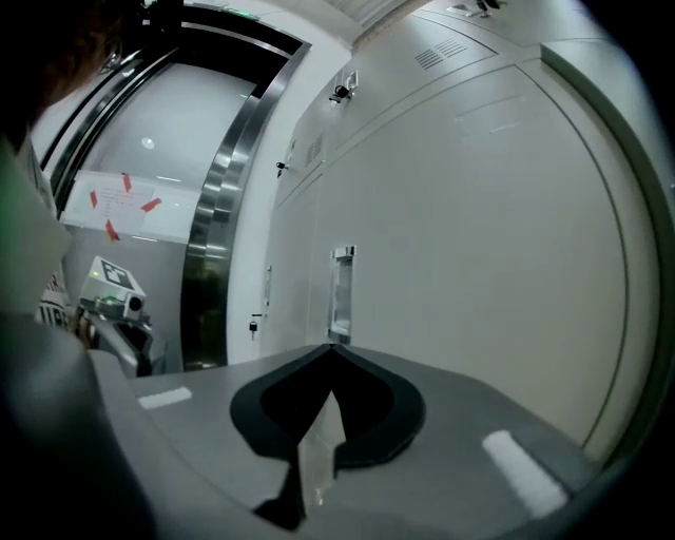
### From the camera's point of view, how much farther is the spot at column 246, row 157 than the spot at column 347, row 158, in mm? No need to be exact.
Around 242 millimeters deeper.

### distance the steel-framed lift door located at column 216, row 212 and the spot at column 246, row 157
I need it in mm. No need to be exact.
Somewhere around 226 millimeters.

### Please report the distance between the lens and the steel-framed lift door located at column 216, row 212. I need it in mm. No need to be exact.
I'd estimate 394 millimeters.

### Which of the two, the spot at column 474, row 261 or the handle located at column 340, row 280, is further from the camera?
The handle located at column 340, row 280 is further away.

### depth of the spot at column 357, row 130
I need it in mm. No need to be exact.
About 194 millimeters.

### Please give distance of the handle located at column 340, row 280 from the spot at column 474, row 261. I need it in mm. No need to be exact.
My estimate is 131 millimeters.

### Depth to the spot at column 252, row 355, please. I need it in mm. No need to be exact.
429 millimeters or so.

